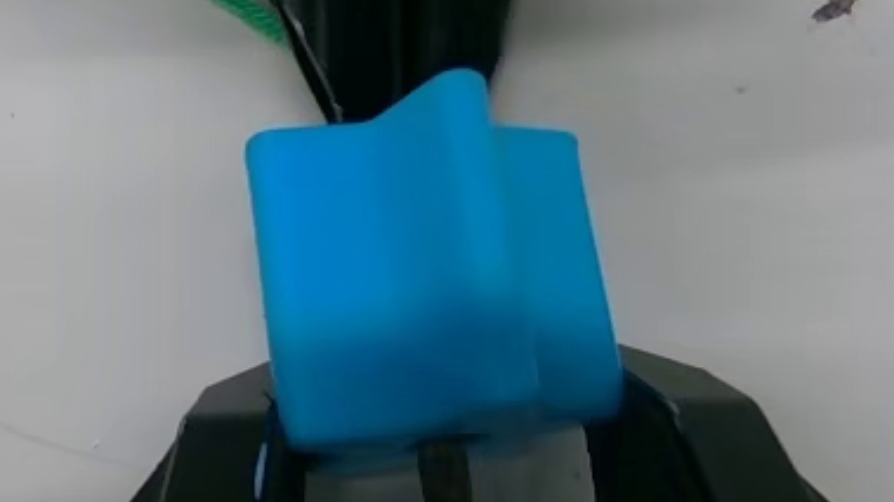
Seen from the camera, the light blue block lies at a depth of three inches.
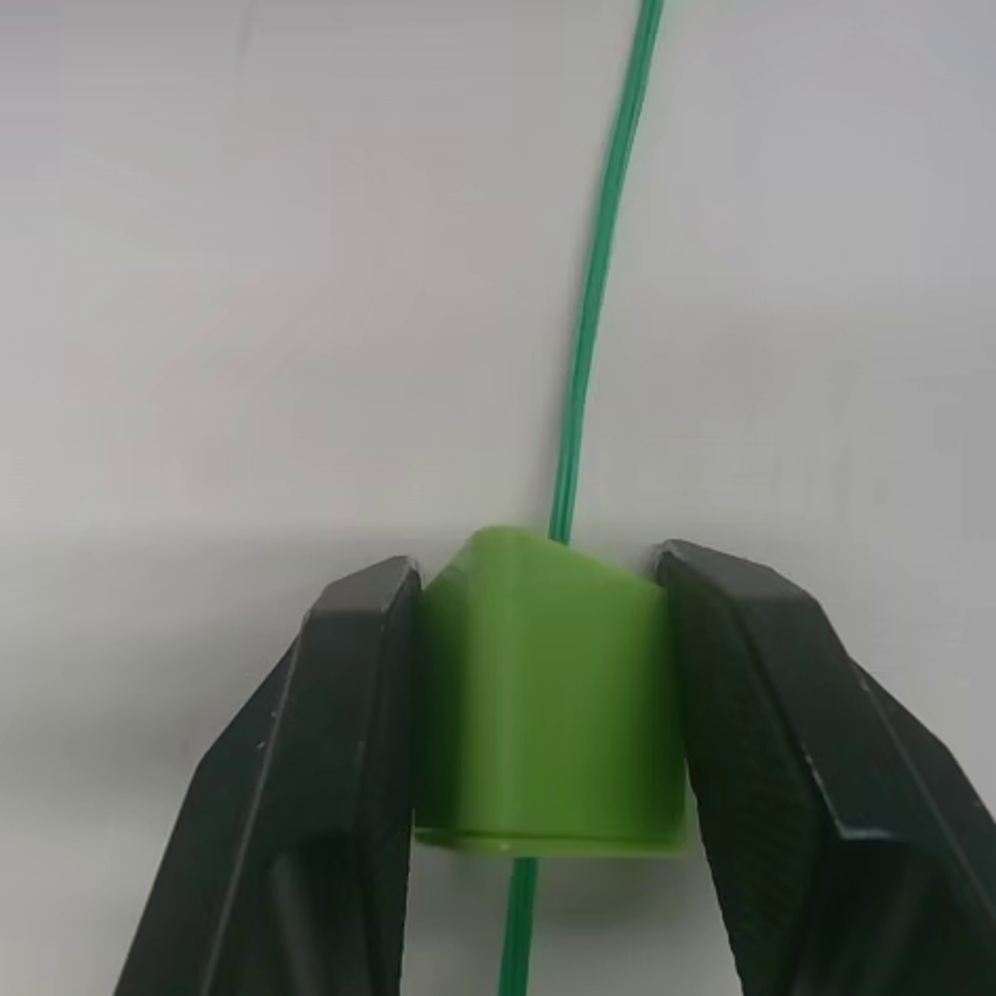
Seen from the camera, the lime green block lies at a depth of three inches.
